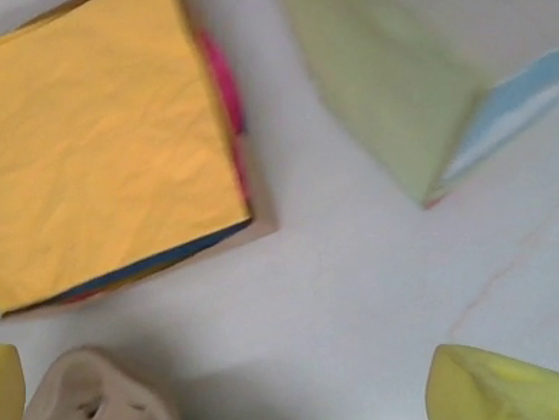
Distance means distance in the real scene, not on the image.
Can you estimate how far point (516,202) is from point (211,383)? Roughly is fine. Don't use digits. -> Twenty-four centimetres
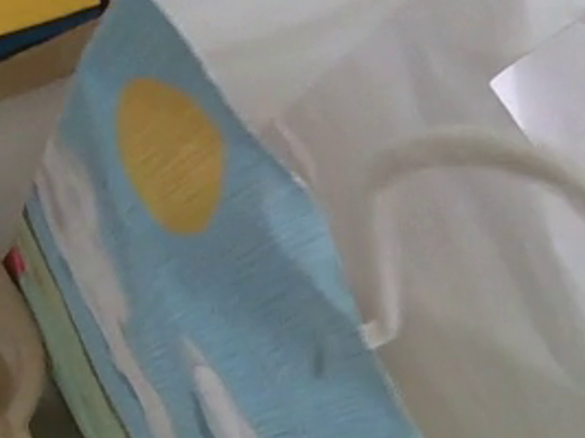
Can you estimate how far point (299,428) is from point (165,169)? Roughly is fine. Don't use digits. -> Five centimetres
